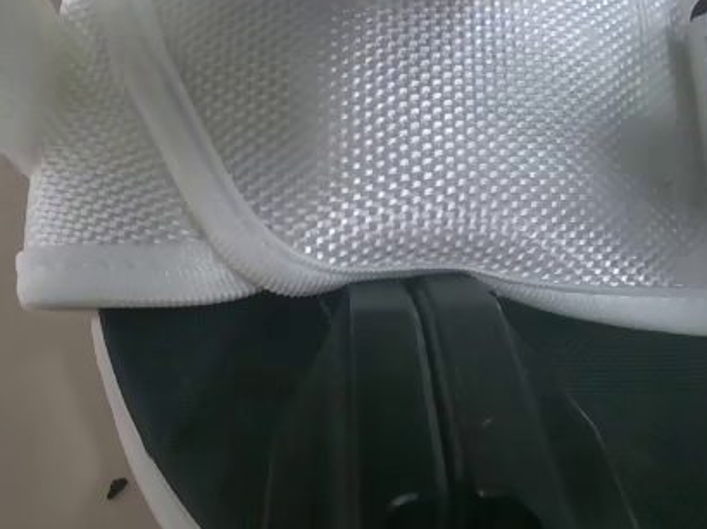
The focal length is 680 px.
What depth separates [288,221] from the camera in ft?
0.291

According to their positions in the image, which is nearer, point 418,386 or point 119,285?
point 418,386

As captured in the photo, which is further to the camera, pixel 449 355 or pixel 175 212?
pixel 175 212

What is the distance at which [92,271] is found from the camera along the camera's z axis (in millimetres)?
92

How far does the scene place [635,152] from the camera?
0.106 metres

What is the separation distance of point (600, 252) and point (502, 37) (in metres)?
0.036

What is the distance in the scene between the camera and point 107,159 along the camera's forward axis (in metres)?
0.094

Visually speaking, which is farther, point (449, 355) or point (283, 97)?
point (283, 97)

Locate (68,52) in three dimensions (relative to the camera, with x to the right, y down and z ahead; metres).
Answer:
(-0.041, -0.030, 0.096)

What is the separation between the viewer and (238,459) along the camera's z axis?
8.9cm

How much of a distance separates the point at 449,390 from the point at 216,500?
4.3 centimetres

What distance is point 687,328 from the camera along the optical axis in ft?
0.337

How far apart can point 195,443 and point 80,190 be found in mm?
38

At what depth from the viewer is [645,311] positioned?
100 millimetres

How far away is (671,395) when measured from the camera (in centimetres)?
10.0

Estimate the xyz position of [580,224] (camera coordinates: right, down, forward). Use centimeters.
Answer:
(3.2, -0.6, 9.7)

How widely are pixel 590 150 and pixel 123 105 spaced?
0.226 ft

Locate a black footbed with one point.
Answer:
[619,410]
